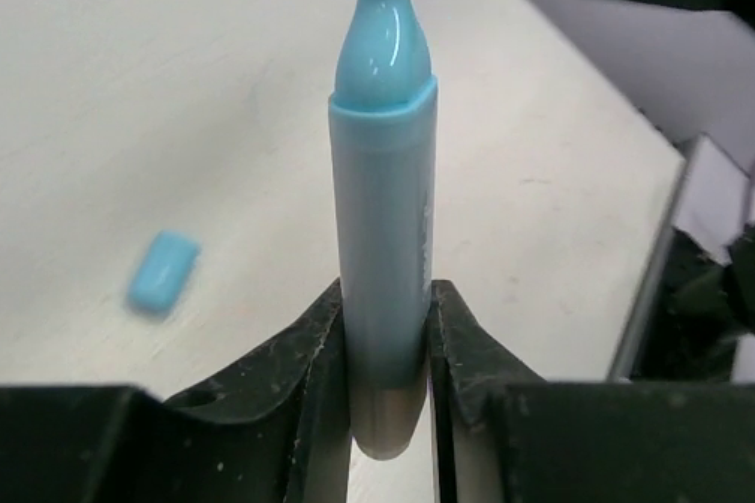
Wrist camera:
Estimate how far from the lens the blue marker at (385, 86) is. about 8.4 cm
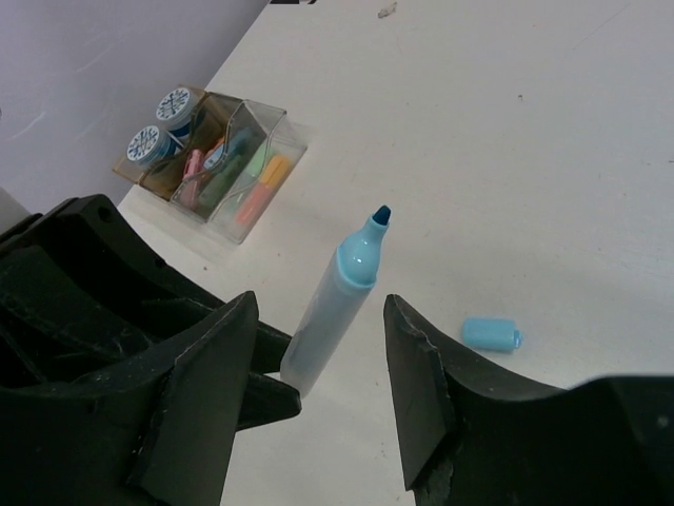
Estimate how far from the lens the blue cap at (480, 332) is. about 33.0 cm
